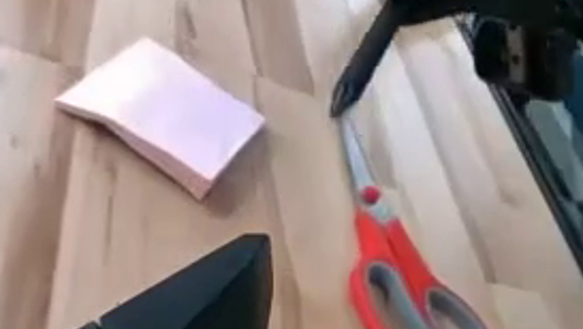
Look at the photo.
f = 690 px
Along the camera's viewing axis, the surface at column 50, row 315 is 24.9 centimetres out.
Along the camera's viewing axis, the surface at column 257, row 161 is 35.6 centimetres out.
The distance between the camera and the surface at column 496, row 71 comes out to 29.7 centimetres.
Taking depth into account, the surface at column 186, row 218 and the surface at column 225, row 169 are 3.7 centimetres apart.
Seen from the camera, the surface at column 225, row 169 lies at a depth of 33.4 centimetres.
